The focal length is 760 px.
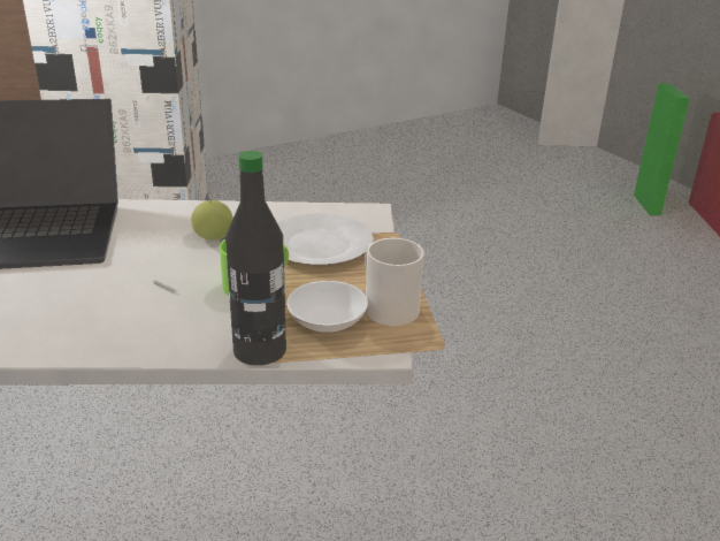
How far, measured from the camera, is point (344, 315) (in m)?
1.179

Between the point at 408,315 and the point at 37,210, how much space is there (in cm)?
75.8

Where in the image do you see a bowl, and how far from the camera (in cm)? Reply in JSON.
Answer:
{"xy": [327, 305], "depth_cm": 120.1}

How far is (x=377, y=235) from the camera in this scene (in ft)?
4.655

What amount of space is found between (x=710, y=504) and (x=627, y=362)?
63.3 centimetres

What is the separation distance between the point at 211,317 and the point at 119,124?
4.978ft

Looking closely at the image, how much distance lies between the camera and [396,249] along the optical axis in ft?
3.912

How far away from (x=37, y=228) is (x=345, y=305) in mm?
600

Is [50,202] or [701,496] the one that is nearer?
[50,202]

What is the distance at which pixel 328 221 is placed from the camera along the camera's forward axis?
1437 millimetres

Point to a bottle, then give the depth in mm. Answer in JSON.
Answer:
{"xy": [255, 271], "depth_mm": 996}

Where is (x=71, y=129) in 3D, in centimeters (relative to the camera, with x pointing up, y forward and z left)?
(26.9, 146.0, 54.8)

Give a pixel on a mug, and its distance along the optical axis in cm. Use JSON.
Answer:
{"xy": [393, 281], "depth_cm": 112.6}

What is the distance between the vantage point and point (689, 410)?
2385mm

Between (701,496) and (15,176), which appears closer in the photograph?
(15,176)

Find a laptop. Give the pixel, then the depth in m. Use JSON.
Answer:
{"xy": [21, 183], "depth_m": 1.453}

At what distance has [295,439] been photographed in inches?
88.27

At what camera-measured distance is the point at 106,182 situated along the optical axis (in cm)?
147.6

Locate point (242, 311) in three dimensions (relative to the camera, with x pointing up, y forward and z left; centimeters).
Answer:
(-5.5, 103.2, 15.9)

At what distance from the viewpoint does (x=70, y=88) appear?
2416 millimetres
